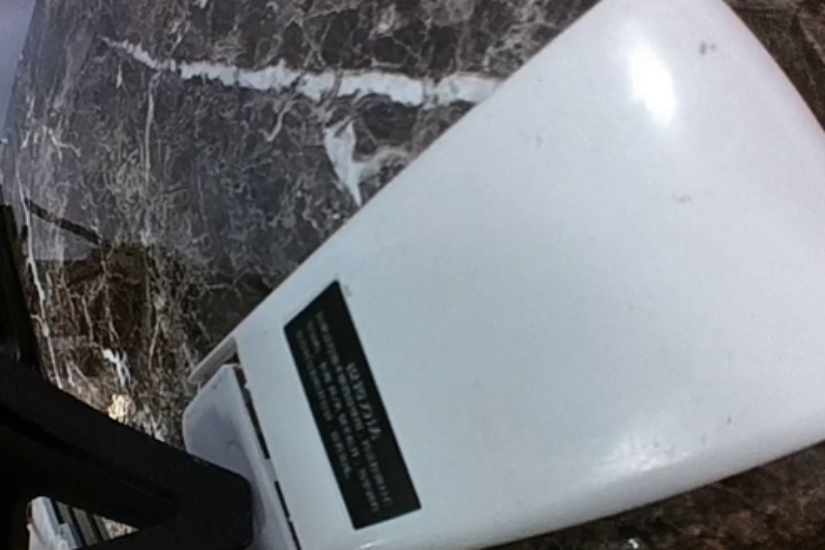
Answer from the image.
Query: What's the overall length of the black printed label at (x=358, y=435)?
Result: I'd say 3.6 cm.
Query: The black printed label at (x=358, y=435) — depth?
Result: Looks like 8.7 cm.
